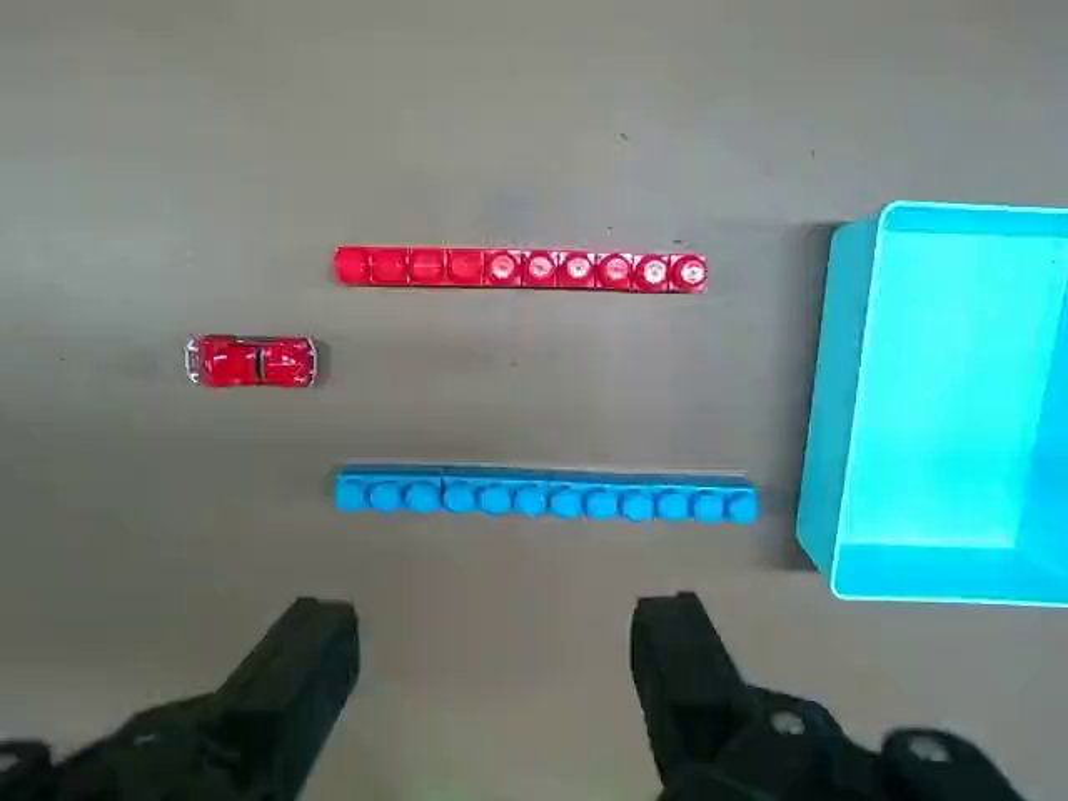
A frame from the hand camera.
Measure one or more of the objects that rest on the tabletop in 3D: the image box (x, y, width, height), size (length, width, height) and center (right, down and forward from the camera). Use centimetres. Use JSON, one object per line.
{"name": "red toy car", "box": [185, 335, 132, 52], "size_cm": [12.2, 4.3, 3.8], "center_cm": [-25.2, -3.7, 57.6]}
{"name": "blue toy brick row", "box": [335, 466, 424, 58], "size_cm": [37.3, 3.9, 5.3], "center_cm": [1.2, 8.2, 59.2]}

